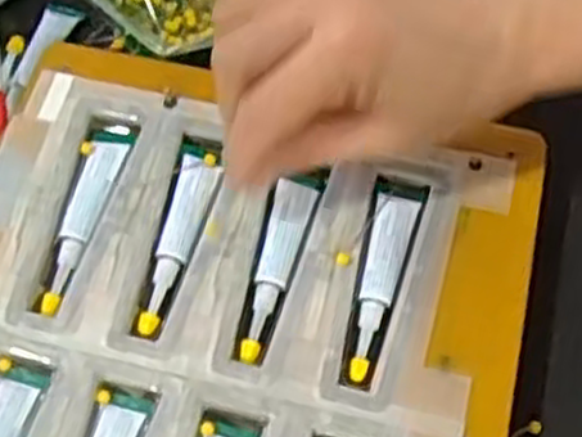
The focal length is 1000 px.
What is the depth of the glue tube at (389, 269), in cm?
39.9
